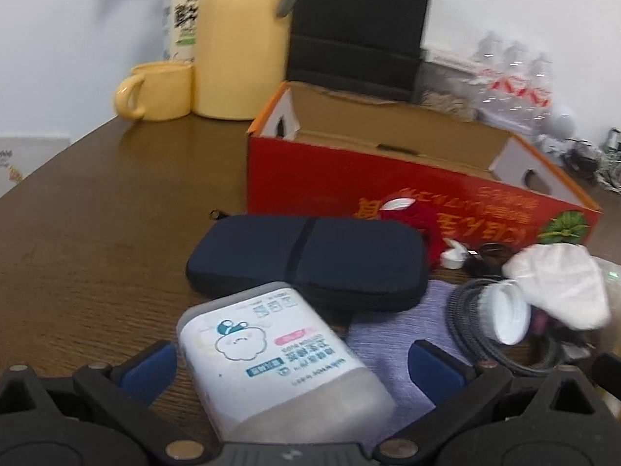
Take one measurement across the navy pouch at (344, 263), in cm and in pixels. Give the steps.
Physical size ≈ 14.0 cm
Edges: (193, 252), (428, 270)
Size in pixels = sqrt((428 - 193)^2 + (270 - 252)^2) = 236 px
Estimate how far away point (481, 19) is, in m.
0.56
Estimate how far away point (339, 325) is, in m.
0.21
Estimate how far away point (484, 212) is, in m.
0.27
